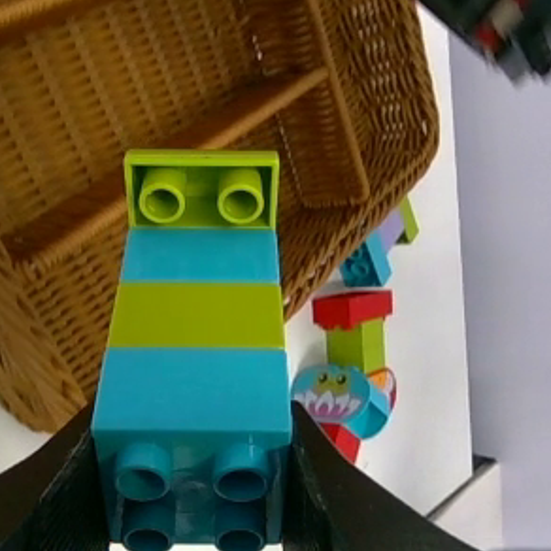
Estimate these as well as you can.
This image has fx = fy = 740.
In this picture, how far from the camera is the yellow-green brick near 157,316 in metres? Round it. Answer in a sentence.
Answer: Seen from the camera, the yellow-green brick near 157,316 lies at a depth of 0.13 m.
